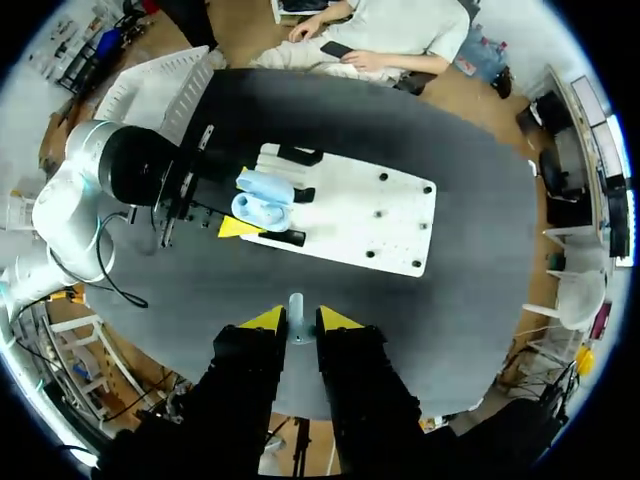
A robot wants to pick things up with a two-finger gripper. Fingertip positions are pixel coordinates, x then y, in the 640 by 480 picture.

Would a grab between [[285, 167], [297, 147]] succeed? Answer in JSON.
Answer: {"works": true}

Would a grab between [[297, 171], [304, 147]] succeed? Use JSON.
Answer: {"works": true}

